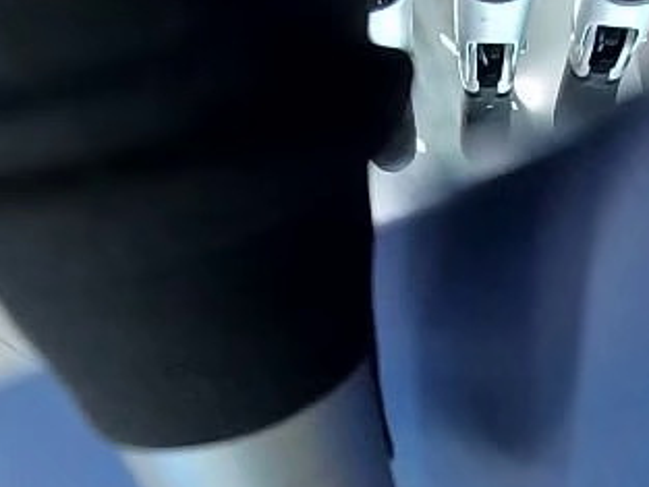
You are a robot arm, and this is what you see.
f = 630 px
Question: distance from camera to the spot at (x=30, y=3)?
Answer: 44 millimeters

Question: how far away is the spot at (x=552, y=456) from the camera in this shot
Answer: 101 millimeters

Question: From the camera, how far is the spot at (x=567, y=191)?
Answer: 107 millimeters

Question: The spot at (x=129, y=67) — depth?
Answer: 46 millimeters

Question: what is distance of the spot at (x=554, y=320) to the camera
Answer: 103 millimeters

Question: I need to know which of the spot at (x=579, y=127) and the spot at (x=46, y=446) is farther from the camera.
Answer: the spot at (x=46, y=446)

